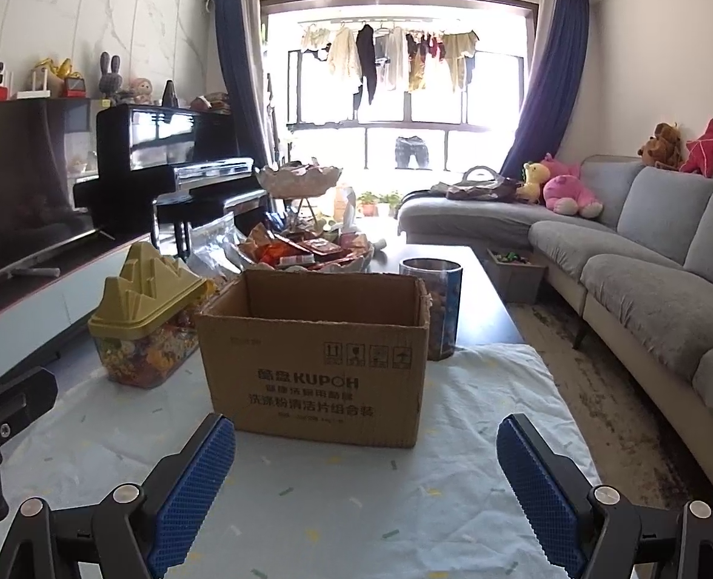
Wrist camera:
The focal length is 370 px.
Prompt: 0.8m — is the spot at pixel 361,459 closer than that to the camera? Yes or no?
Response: yes

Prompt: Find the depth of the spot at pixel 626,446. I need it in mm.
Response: approximately 787mm

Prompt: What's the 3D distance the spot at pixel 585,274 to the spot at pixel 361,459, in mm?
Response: approximately 1209mm

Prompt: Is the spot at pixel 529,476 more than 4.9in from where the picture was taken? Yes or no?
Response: no

